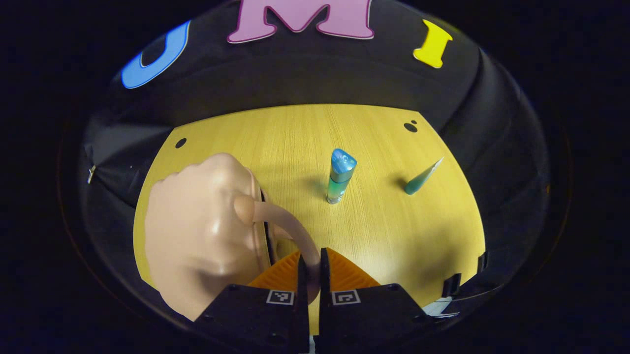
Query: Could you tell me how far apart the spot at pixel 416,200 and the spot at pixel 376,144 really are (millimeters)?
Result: 205
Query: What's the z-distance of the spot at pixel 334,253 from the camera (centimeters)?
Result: 12.8
